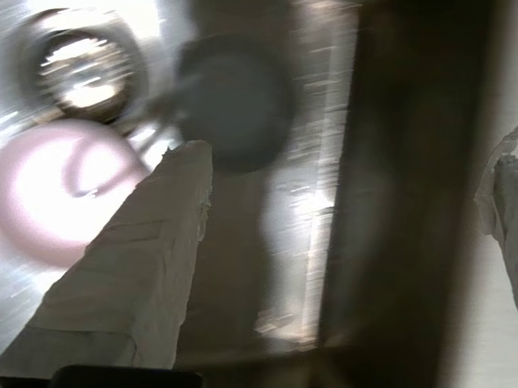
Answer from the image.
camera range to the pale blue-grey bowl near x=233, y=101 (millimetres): 408
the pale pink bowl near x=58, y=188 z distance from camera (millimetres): 372
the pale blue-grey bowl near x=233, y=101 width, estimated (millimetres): 110
